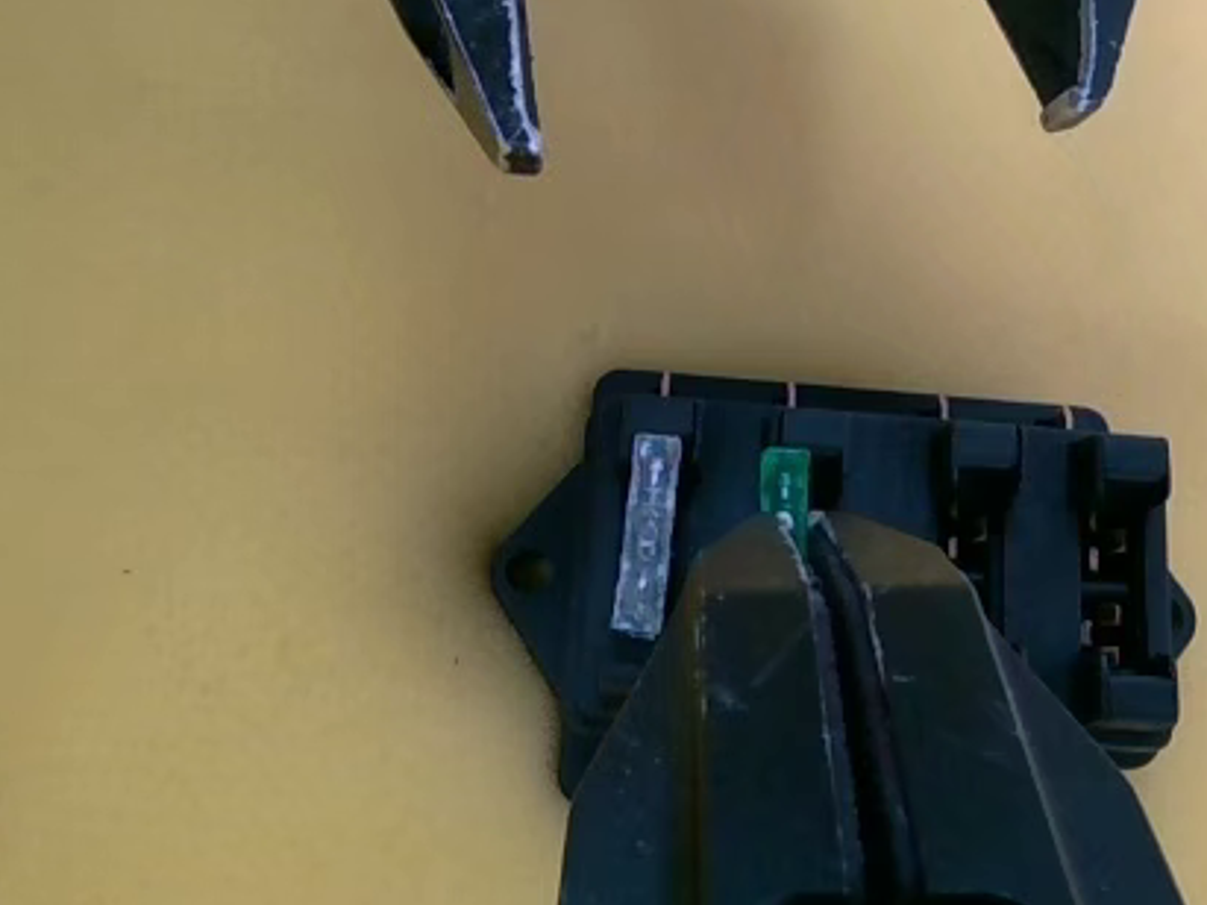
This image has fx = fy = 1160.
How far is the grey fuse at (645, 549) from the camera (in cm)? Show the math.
Real size ≈ 2.2 cm
Edges: (635, 639), (660, 435)
Size in pixels = √((660 - 635)² + (639 - 435)²) = 206 px
Depth = focal length × real size / size in pixels = 1160 × 2.2 / 206 = 12.4 cm
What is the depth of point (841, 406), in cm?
13.7
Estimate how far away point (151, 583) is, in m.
0.12
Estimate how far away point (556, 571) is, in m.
0.12
